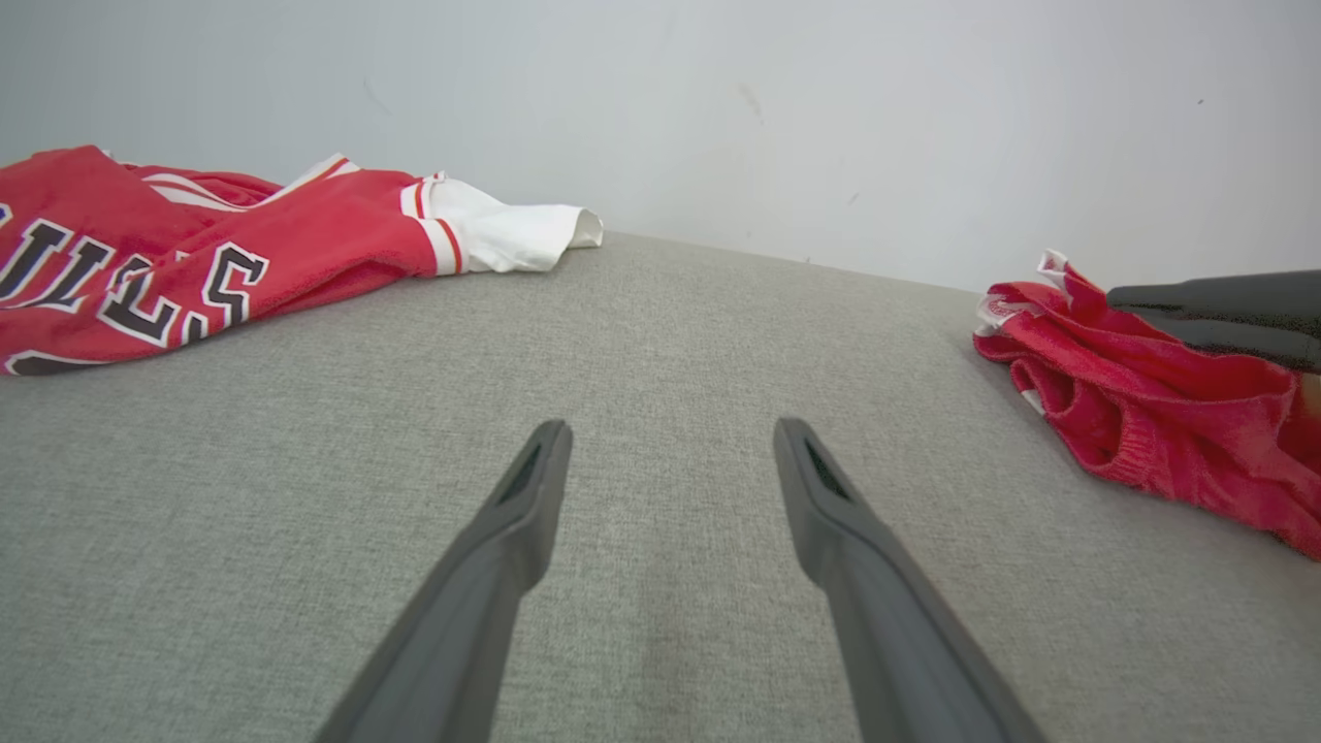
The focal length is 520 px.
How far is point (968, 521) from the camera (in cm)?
19.9
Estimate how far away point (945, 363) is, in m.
0.292
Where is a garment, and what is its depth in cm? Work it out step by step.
Position in the image: (1181, 421)
Opposite edges: (1124, 483), (1191, 350)
Span in the image = sqrt((1191 - 1124)^2 + (483 - 350)^2) = 149 px
Real span ≈ 6.6 cm
Distance from the camera = focal length * real span / span in the image = 520 * 6.6 / 149 = 23.0 cm
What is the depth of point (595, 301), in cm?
28.2
